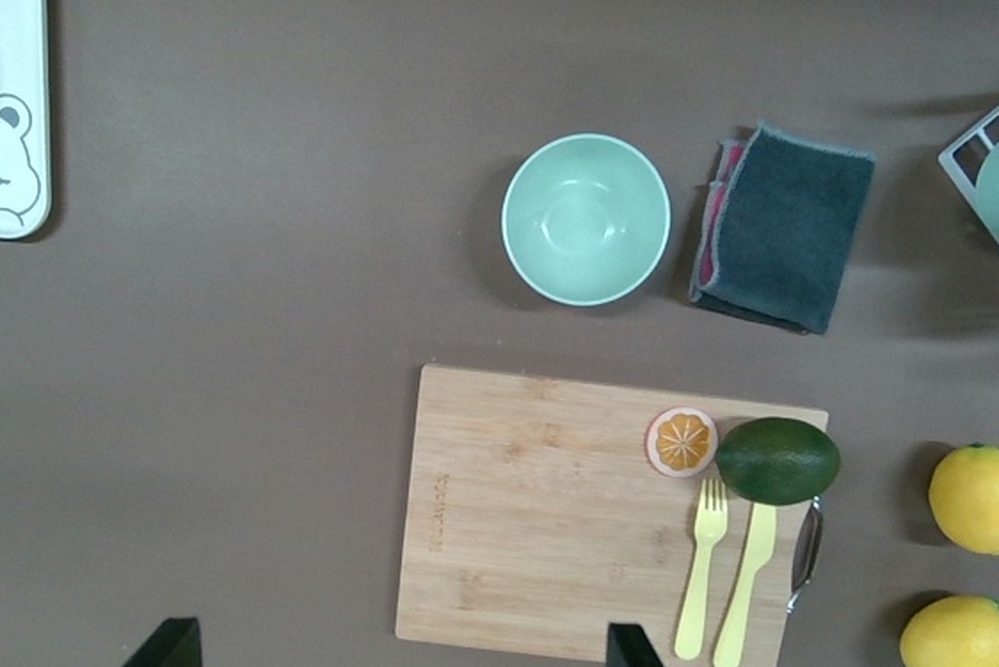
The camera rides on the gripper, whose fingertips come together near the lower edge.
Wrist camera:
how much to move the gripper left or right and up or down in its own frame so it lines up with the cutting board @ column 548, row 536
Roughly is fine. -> Right 9 centimetres, down 11 centimetres.
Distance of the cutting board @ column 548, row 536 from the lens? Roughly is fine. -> About 57 centimetres.
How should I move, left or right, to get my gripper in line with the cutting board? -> Right.
